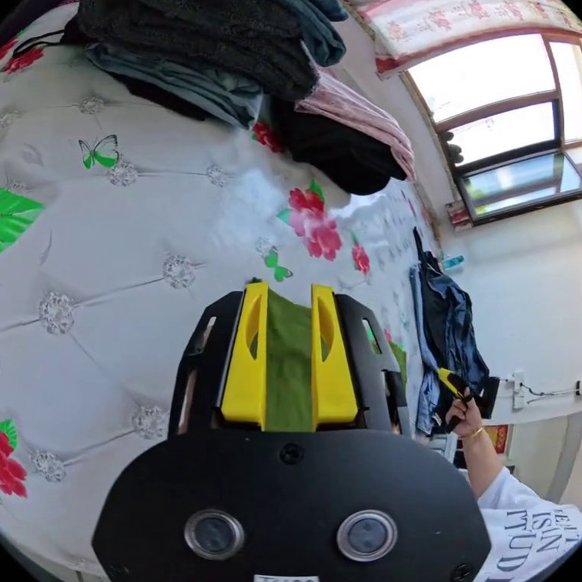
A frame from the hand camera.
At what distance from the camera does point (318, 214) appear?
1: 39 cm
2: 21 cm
1: 39 cm
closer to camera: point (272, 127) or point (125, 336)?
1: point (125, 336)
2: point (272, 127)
1: point (125, 336)
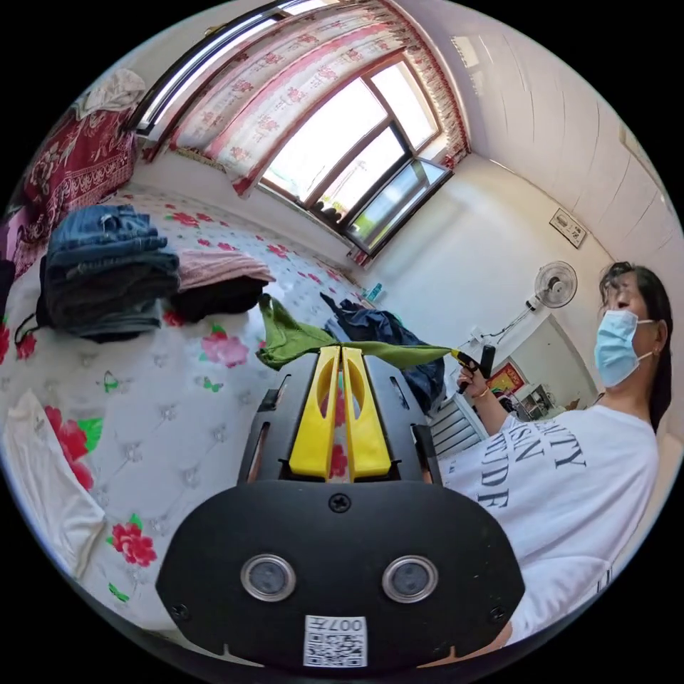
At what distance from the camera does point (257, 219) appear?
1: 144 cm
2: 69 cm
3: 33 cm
1: 144 cm
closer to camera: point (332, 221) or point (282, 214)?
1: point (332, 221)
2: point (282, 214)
2: point (282, 214)
